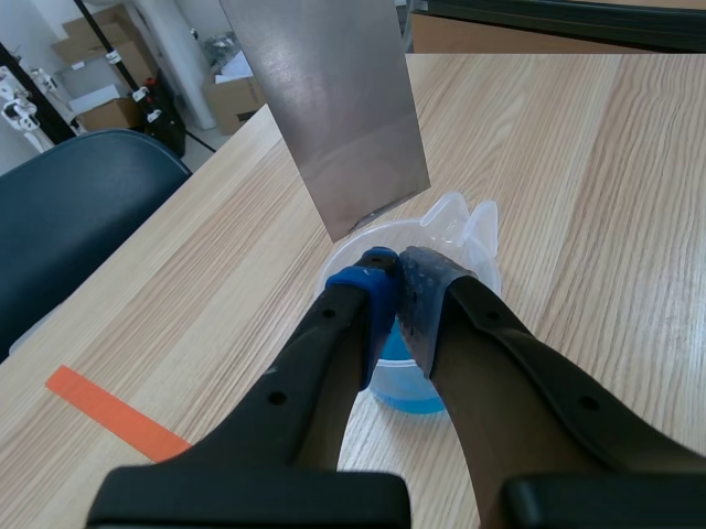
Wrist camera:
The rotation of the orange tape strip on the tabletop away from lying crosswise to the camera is 29 deg.
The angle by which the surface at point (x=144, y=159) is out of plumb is 34 deg.
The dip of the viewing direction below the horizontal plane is 46 deg.
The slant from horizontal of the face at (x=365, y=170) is 84 deg.
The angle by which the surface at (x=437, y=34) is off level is 73 deg.
